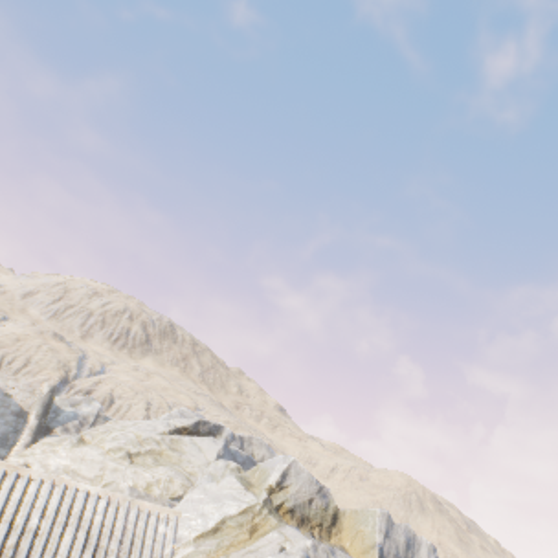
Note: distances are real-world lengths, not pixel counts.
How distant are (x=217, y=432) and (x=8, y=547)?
131ft

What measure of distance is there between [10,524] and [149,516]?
91.3 inches

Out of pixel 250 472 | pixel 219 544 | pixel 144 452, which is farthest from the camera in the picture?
pixel 144 452

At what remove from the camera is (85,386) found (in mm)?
77403

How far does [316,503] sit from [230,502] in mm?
5175

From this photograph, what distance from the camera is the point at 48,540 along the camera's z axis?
369 inches

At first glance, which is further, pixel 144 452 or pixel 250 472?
pixel 144 452

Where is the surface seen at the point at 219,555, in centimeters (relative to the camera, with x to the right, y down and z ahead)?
(-307, 1439, 2874)

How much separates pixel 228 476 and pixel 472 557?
170 ft

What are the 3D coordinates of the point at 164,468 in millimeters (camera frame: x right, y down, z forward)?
(-7329, 12670, 37737)

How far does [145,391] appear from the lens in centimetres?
8151

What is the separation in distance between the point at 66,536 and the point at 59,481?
3.71 ft

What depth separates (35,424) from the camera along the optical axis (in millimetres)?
41498

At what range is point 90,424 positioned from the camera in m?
43.5

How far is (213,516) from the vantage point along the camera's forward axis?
1201 inches

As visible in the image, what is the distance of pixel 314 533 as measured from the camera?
104 ft

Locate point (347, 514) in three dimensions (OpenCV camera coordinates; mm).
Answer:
(4182, 14558, 33526)

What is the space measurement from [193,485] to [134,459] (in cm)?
520

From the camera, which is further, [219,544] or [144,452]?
[144,452]

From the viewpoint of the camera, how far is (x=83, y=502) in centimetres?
1023

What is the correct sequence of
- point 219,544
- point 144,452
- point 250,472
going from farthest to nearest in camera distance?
1. point 144,452
2. point 250,472
3. point 219,544

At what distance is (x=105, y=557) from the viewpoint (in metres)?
9.51
